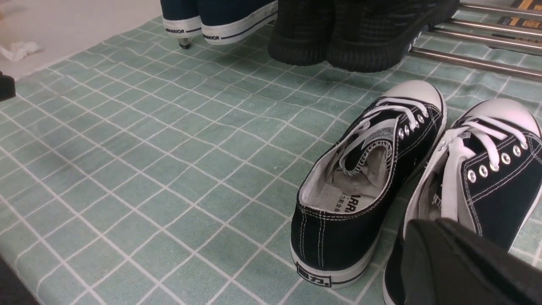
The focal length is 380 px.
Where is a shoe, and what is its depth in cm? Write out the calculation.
Pixel: (360, 173)
Edge pixels: (322, 155), (394, 197)
Apparent size = sqrt((394 - 322)^2 + (197 - 155)^2) = 83 px
True size ≈ 6.3 cm
Depth = focal length * true size / apparent size = 380 * 6.3 / 83 = 28.8 cm
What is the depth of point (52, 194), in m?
0.386
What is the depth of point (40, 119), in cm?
49.3
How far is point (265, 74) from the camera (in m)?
0.519
